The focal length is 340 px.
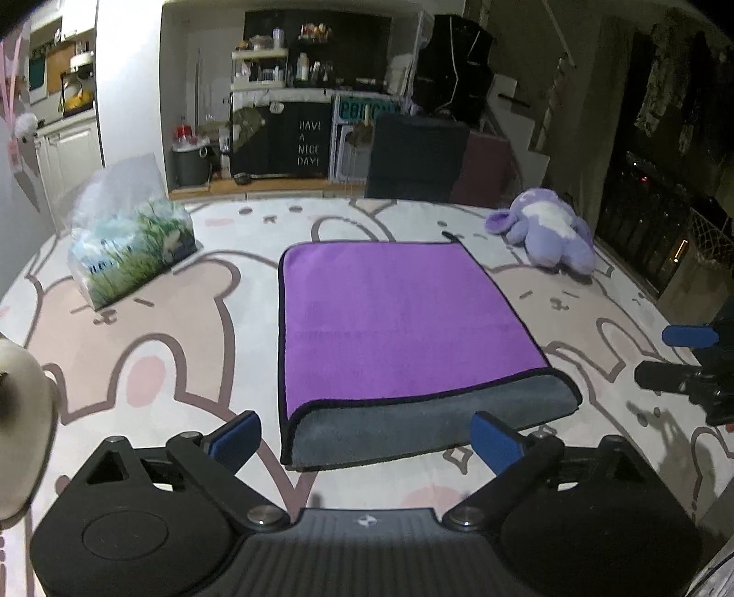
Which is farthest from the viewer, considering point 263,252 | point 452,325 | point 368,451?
point 263,252

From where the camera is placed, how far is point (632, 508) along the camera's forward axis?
0.049 metres

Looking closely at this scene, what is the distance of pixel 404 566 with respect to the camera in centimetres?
4.6

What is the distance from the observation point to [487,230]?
0.586 m

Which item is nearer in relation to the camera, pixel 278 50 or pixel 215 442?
pixel 215 442

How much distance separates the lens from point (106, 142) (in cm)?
134.6

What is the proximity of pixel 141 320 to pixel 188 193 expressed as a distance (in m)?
1.869

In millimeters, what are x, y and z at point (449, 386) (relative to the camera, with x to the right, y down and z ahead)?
(79, 49, 314)

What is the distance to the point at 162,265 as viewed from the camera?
39.0cm

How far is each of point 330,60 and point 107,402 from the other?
82.99 inches

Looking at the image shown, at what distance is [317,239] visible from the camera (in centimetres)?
48.6

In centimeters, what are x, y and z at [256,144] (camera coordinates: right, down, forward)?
(-65.4, -113.7, 175.1)

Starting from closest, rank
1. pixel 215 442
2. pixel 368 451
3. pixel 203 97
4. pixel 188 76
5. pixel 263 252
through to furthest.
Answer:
pixel 215 442 → pixel 368 451 → pixel 263 252 → pixel 188 76 → pixel 203 97

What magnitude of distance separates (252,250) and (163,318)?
16.6cm

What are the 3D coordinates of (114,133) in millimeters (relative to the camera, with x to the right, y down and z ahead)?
(-1463, -1172, 1329)

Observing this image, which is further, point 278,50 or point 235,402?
point 278,50

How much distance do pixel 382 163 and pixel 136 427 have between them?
45.07 inches

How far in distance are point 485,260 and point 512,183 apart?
211.0cm

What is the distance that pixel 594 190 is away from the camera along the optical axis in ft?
7.459

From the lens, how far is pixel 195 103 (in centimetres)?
168.5

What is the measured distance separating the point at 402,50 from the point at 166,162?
1.585m

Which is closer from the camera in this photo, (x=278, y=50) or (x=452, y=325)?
(x=452, y=325)

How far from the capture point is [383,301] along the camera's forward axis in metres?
0.392
